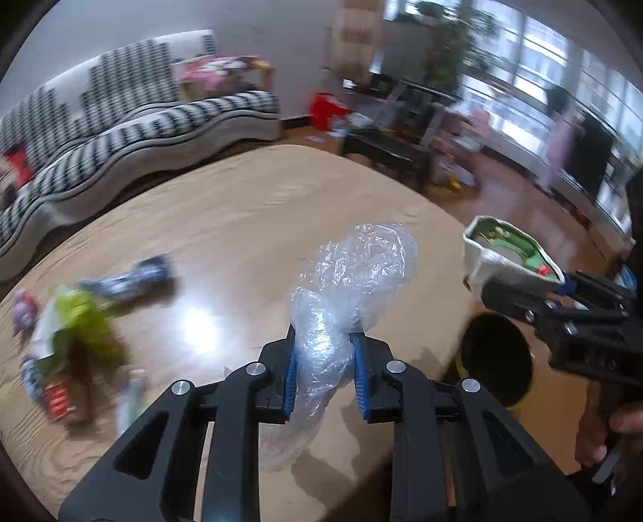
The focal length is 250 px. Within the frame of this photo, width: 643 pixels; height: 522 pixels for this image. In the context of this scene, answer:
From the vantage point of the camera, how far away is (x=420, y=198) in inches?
17.00

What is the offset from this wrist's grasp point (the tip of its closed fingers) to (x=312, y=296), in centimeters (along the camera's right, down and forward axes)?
(-0.4, -2.0, -3.2)

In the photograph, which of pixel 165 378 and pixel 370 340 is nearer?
pixel 370 340

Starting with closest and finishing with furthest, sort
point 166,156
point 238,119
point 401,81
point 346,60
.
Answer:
point 166,156
point 238,119
point 401,81
point 346,60

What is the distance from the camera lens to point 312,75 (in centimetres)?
178.8

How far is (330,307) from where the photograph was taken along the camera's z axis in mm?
95

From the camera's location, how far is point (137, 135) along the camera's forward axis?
1.979ft

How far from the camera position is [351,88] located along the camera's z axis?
7.212ft

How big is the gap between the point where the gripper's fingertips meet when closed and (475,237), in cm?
11.5

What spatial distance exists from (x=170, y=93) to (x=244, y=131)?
600 millimetres

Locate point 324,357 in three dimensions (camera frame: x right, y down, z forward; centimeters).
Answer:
(0.1, 3.6, 8.6)

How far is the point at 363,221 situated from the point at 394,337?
186 millimetres

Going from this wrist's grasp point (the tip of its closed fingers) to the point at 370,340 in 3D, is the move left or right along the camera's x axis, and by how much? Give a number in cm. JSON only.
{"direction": "right", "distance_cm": 1.9}

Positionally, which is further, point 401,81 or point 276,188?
point 401,81

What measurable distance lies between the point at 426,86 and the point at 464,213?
0.80 metres

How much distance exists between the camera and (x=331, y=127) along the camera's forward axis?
2069 millimetres

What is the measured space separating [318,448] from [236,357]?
10.8 cm

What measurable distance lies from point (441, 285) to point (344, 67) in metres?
2.41

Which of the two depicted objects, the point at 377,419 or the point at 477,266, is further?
the point at 477,266

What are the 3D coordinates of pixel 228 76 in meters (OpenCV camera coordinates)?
(-0.433, -0.837, 0.840)

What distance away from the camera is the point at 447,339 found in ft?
0.76

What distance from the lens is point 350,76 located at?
1.93 metres

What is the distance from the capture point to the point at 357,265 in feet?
0.33

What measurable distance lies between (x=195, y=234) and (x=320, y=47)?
230.1 centimetres

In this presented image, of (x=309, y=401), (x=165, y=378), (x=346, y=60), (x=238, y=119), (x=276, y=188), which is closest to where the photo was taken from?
(x=309, y=401)

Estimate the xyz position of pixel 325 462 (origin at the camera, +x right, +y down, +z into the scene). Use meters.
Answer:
(0.002, 0.160, 0.146)

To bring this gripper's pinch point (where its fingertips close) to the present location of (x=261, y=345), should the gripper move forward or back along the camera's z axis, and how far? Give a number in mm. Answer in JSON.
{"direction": "forward", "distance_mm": 85}
